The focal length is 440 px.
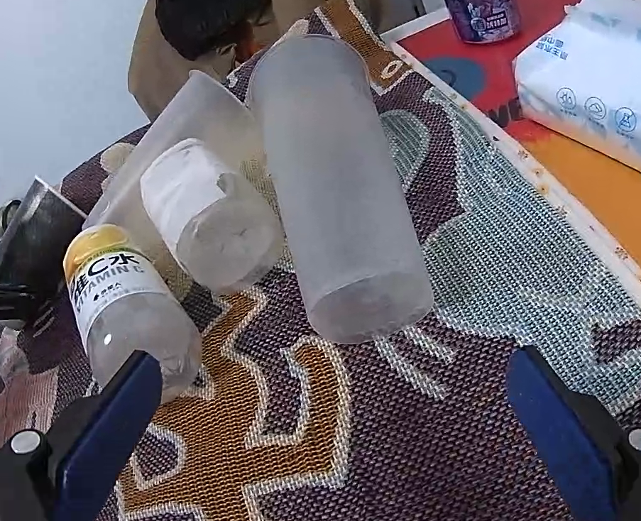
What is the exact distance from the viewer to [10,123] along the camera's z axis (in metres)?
1.405

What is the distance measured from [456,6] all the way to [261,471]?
368 millimetres

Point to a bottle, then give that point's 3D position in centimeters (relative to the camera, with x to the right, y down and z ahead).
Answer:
(126, 299), at (-10.0, 2.2, 21.0)

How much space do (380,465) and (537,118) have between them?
22.3 centimetres

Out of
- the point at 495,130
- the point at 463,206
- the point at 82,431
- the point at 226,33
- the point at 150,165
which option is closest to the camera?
the point at 82,431

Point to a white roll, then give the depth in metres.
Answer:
(211, 214), 0.227 metres

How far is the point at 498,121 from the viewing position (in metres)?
0.268

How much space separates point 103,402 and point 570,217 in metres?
0.211

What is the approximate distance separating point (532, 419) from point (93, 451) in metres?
0.103

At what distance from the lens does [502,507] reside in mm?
135

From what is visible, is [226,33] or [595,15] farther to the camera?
[226,33]

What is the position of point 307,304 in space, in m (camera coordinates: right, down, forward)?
(-0.006, 0.018, 0.180)

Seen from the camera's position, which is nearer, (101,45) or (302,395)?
(302,395)

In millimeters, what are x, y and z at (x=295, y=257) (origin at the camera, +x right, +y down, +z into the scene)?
(-11, -1, 197)

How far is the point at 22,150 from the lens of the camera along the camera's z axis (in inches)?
58.99

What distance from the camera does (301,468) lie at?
0.181 meters

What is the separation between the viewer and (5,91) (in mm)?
1313

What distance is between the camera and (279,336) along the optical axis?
0.765 feet

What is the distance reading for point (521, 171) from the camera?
22.5 cm
